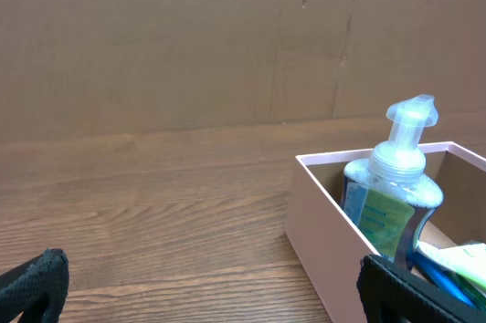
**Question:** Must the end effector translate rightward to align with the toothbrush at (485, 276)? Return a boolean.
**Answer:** True

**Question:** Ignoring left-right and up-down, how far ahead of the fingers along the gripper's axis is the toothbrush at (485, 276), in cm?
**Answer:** It's 11.8 cm.

